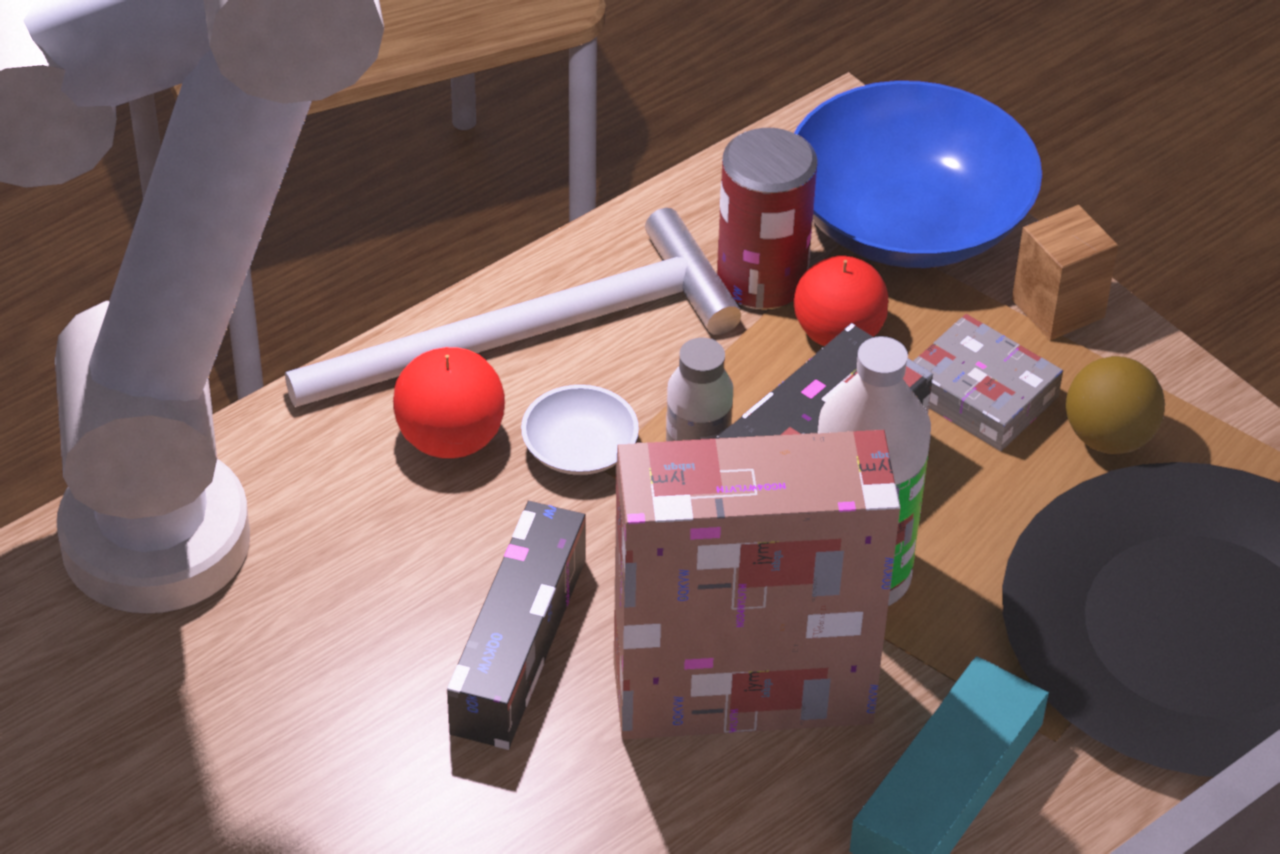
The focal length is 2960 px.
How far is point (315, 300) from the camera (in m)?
3.325
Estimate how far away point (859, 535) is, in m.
1.734
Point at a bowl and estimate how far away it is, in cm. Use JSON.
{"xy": [919, 172], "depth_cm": 221.3}
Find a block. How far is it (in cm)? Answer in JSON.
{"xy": [1064, 272], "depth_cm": 205.4}
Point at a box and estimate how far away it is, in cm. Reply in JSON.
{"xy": [988, 381], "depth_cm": 203.7}
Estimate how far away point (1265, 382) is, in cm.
326.3
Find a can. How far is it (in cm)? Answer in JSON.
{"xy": [766, 216], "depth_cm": 204.7}
